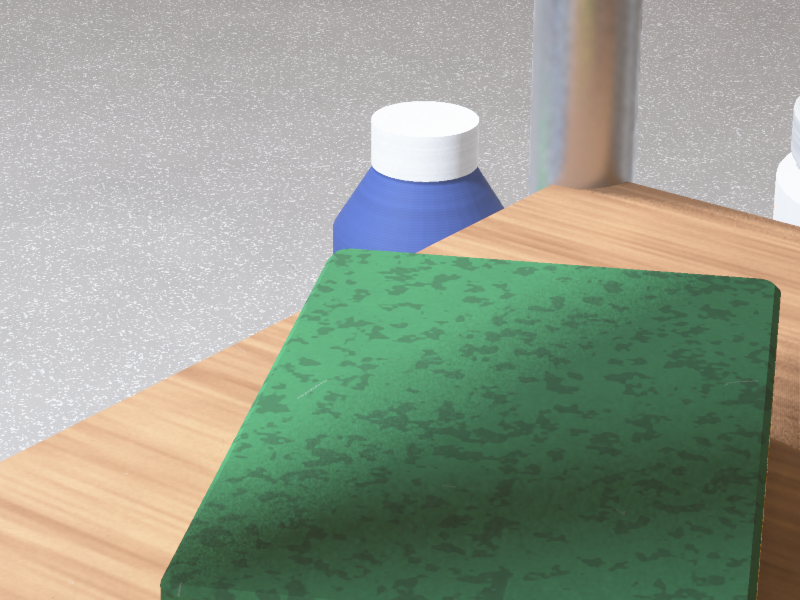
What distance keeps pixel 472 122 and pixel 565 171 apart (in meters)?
0.20

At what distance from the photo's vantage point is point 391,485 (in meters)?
0.31

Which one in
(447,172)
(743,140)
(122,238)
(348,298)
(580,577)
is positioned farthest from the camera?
(743,140)

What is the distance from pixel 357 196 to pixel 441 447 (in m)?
0.37

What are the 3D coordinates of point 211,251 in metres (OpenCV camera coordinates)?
(-0.067, -0.017, 0.873)

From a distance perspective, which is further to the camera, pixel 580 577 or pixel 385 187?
pixel 385 187

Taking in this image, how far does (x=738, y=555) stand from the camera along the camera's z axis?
29.8cm

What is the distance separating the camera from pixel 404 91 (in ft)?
3.39

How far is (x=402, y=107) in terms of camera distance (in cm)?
69.6

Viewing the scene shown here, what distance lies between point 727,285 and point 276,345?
8.2 centimetres

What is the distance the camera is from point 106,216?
2.961 ft

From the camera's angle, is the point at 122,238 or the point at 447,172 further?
the point at 122,238

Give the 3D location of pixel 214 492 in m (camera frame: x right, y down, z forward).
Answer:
(-0.023, 0.024, 0.311)

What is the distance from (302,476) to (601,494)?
0.125 ft

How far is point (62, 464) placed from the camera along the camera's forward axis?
37.5 cm

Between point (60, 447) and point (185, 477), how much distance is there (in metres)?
0.02

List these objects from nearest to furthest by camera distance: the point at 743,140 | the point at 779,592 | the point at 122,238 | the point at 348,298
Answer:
the point at 779,592 → the point at 348,298 → the point at 122,238 → the point at 743,140

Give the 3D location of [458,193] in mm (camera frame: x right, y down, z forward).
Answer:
(16, -29, 682)

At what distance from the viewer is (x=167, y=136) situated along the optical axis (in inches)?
38.64

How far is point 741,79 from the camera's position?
105.2cm

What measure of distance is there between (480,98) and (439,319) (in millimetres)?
672

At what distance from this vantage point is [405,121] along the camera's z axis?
68.5 centimetres

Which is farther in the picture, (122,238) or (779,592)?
(122,238)
